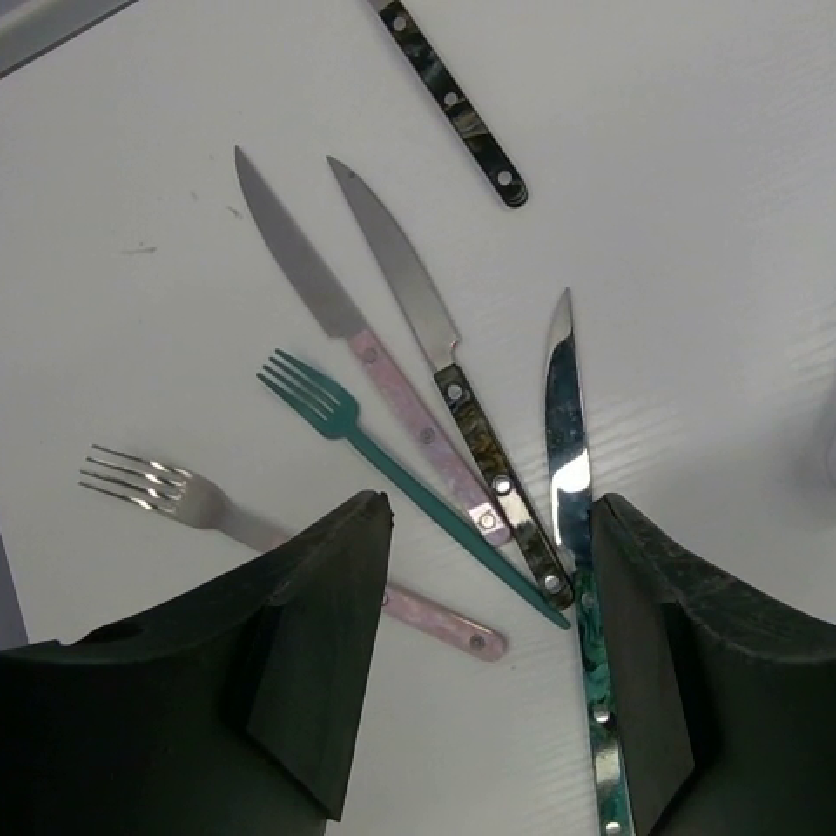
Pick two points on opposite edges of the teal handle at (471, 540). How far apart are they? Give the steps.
Physical size ≈ 12.8 cm
Endpoints: (353, 432), (567, 629)
Size in the image = sqrt((567 - 353)^2 + (629 - 432)^2) = 291 px
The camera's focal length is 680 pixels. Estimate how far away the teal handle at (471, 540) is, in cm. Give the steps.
Distance = focal length * physical size / size in the image = 680 * 12.8 / 291 = 29.9 cm
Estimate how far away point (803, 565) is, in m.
0.271
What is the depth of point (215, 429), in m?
0.330
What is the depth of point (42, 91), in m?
0.367
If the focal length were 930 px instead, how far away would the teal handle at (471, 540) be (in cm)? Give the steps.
Distance = focal length * physical size / size in the image = 930 * 12.8 / 291 = 40.9 cm
